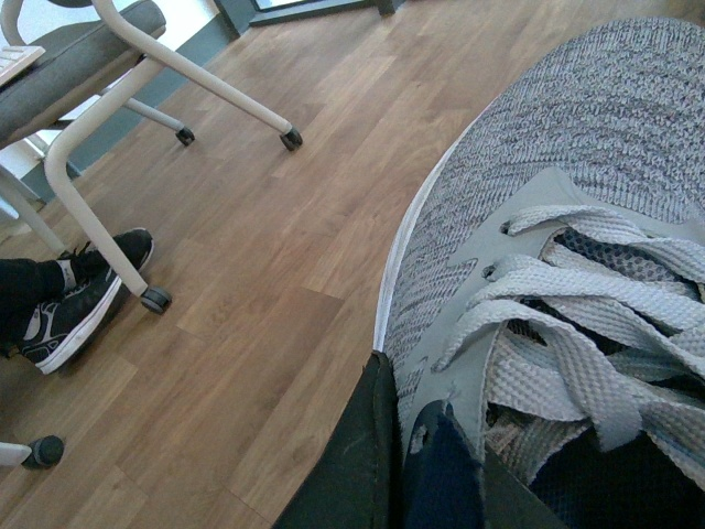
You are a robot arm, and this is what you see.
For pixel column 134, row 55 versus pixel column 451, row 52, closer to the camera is pixel column 134, row 55.
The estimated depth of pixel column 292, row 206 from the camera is 1028 millimeters.
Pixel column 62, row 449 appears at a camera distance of 820 millimeters.
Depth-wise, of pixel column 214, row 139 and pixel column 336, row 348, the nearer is pixel column 336, row 348.
